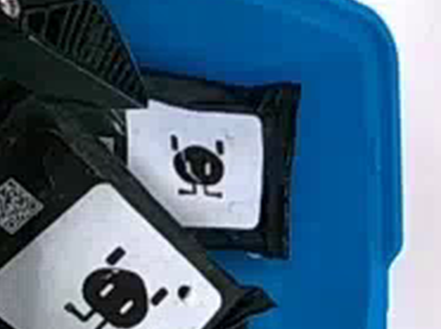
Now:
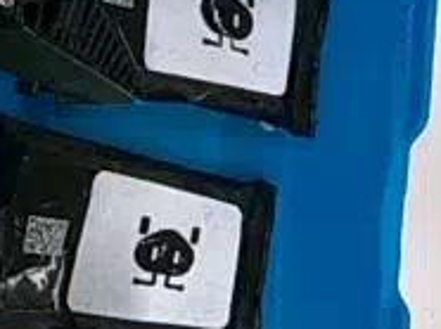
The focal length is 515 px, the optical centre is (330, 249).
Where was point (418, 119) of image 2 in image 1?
[393, 245]
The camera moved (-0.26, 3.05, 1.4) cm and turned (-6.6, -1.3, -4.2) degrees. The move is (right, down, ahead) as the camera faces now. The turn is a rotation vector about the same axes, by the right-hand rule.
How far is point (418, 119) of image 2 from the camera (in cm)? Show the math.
Match in image 1: (393, 245)
Lens distortion: small
Without the rotation = (393, 245) rotated by (6.6, 1.3, 4.2) degrees = (408, 190)
Parallax in y = 190 - 119 = 71 px
Pixels from centre = 190 - 249 = -59 px
Depth = (focal length · move down - pixels from centre · move ahead) / parallax = (515 · 3.05 - (-59) · 1.4) / 71 = (1570.75 - (-82.6)) / 71 = 1653.35 / 71 = 23.3 cm
